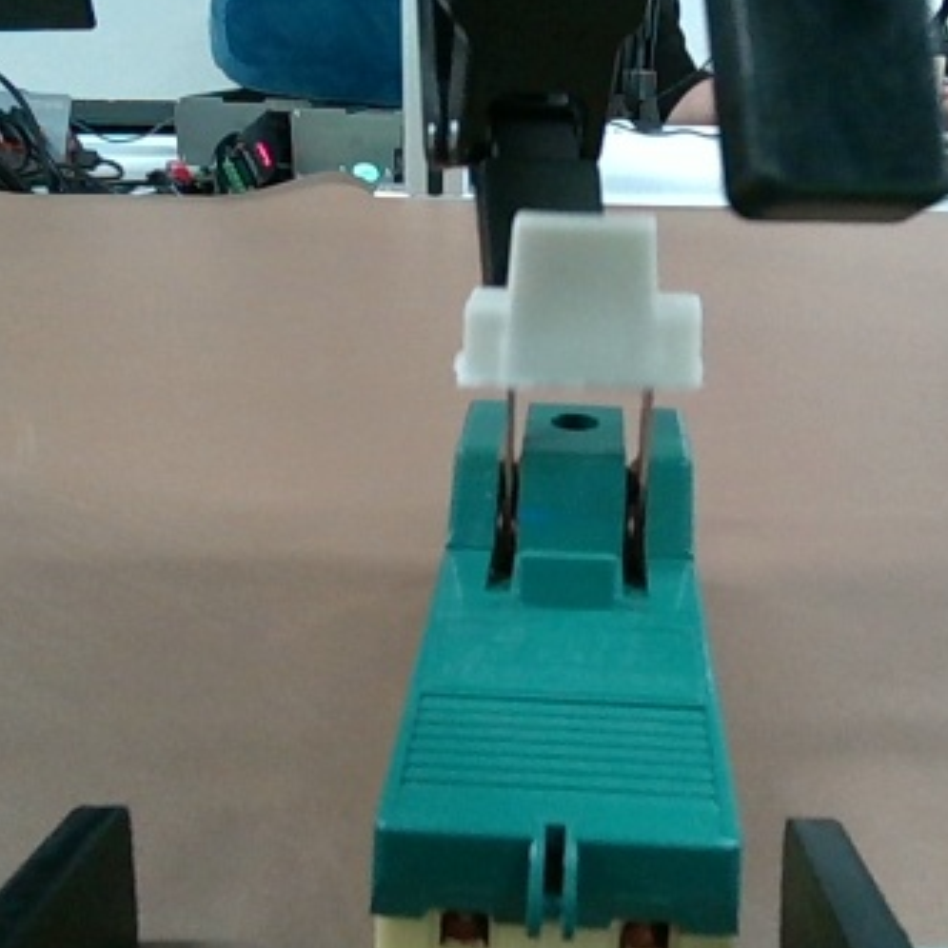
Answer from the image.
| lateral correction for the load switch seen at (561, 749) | right |
